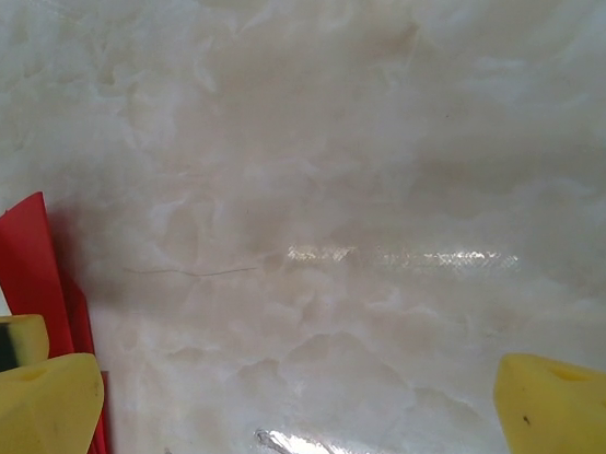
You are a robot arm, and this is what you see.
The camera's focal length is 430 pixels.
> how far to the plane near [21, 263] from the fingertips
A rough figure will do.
19 cm
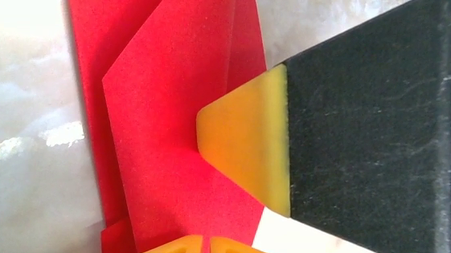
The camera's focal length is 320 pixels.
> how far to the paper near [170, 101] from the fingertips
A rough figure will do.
5 cm
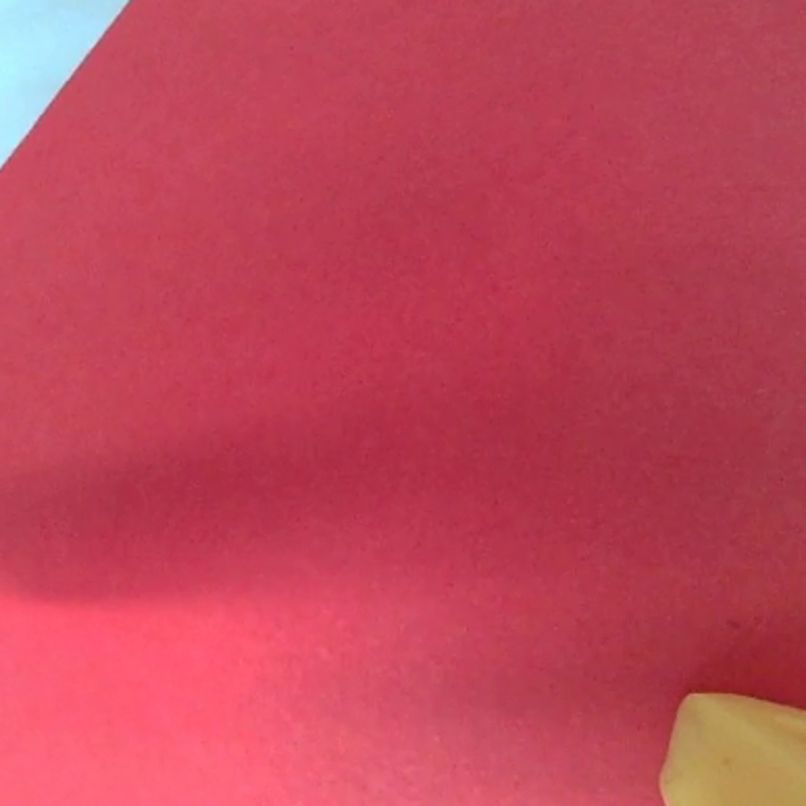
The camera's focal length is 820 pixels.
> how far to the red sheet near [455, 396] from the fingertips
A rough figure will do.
4 cm
